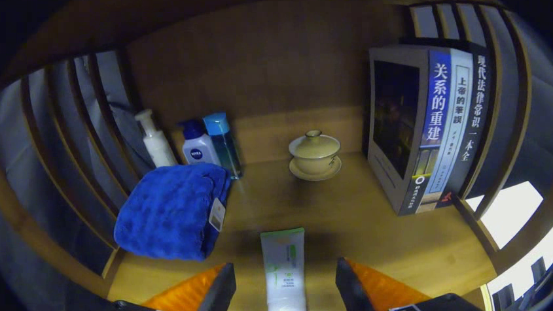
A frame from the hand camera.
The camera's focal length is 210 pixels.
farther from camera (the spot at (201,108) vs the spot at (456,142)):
the spot at (201,108)
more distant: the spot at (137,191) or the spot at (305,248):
the spot at (137,191)
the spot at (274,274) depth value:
0.26 m
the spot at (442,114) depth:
0.20 m
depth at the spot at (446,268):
0.20 m
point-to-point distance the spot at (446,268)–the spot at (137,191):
0.57 m
